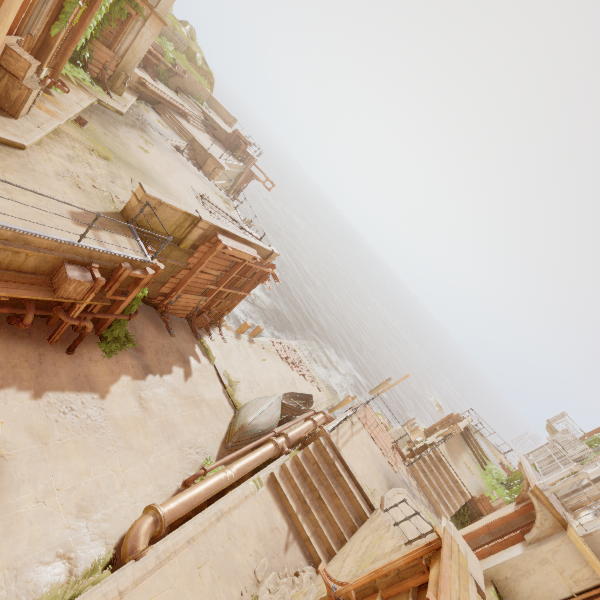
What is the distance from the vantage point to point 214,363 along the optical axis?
595 inches

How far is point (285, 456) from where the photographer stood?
443 inches

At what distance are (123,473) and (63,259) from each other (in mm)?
5686

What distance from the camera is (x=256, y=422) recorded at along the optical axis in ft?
42.0

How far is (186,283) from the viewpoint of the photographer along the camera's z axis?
13.4 metres

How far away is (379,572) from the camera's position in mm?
6080

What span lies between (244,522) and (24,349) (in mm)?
7115

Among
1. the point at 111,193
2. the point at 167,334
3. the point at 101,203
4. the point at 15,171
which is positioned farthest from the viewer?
the point at 167,334

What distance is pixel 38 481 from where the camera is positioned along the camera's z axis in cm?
665

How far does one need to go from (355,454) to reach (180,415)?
673 cm

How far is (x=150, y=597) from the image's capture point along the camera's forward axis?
226 inches

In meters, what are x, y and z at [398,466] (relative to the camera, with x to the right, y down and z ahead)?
(4.46, 7.57, 14.42)

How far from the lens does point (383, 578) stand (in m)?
6.30

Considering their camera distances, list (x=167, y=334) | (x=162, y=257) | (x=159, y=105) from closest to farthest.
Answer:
1. (x=162, y=257)
2. (x=167, y=334)
3. (x=159, y=105)

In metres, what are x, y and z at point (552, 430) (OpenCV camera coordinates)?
(16.72, 8.68, 21.25)

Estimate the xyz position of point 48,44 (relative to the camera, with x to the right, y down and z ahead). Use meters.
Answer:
(-8.61, -8.73, 11.02)

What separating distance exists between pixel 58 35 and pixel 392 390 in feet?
171

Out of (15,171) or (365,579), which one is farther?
(15,171)

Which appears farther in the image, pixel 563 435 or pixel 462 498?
pixel 563 435

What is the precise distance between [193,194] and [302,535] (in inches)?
611

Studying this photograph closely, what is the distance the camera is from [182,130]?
77.7 ft

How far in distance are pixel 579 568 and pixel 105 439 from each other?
39.9ft

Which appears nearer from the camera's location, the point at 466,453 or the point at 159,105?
the point at 466,453
